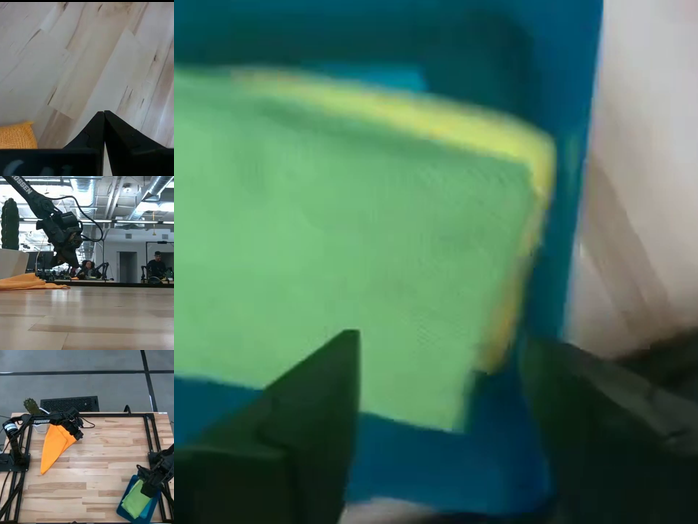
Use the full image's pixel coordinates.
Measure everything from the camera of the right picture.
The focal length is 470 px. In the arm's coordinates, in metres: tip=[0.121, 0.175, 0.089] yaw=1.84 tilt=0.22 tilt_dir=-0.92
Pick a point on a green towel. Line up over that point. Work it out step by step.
Green towel: at (219, 219)
Spot straight below the gripper: (459, 253)
Offset right in the picture ≈ -0.085 m
Offset up in the picture ≈ 0.007 m
Picture right, in the arm's axes = (cos(yaw), sin(yaw)) = (cos(1.84), sin(1.84)) = (-0.266, 0.964)
Picture up, in the arm's axes = (-sin(yaw), cos(yaw)) = (-0.964, -0.266)
Move = offset right * picture right + offset up * picture up = -0.085 * (-0.266, 0.964) + 0.007 * (-0.964, -0.266) = (0.016, -0.084) m
Goal = tip + move = (0.121, 0.175) + (0.016, -0.084) = (0.137, 0.091) m
Distance to move = sqrt(0.016^2 + (-0.084)^2) = 0.086 m
Already lined up (within 0.02 m)? 0.086 >= 0.02, so no
